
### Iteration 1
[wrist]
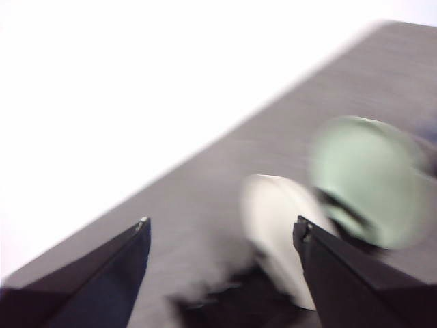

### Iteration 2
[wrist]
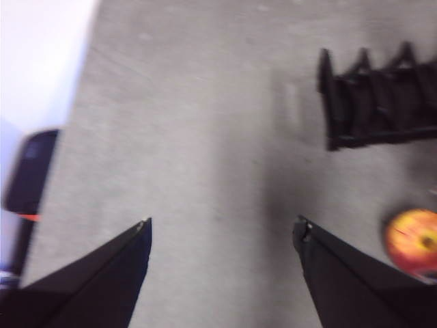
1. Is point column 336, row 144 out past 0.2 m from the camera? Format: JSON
{"result": true}
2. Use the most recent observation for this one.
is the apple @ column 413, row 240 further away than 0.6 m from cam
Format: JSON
{"result": false}
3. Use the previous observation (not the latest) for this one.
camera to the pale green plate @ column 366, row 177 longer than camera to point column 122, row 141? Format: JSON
{"result": false}
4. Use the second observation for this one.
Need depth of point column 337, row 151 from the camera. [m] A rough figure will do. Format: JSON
{"result_m": 0.44}
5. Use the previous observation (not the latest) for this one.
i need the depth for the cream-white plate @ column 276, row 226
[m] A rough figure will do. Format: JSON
{"result_m": 0.52}
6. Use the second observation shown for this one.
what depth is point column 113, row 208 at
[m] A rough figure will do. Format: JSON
{"result_m": 0.47}
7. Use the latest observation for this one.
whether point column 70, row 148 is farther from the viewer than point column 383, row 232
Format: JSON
{"result": true}
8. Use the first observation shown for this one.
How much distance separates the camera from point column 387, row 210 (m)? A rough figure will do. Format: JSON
{"result_m": 0.48}
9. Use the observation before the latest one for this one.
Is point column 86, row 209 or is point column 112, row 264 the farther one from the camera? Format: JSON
{"result": "point column 86, row 209"}
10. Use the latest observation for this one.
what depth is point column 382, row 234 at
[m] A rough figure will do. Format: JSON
{"result_m": 0.38}
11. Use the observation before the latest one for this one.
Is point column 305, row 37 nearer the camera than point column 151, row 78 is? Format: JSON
{"result": false}
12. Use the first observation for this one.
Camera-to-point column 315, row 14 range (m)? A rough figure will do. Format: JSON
{"result_m": 0.85}
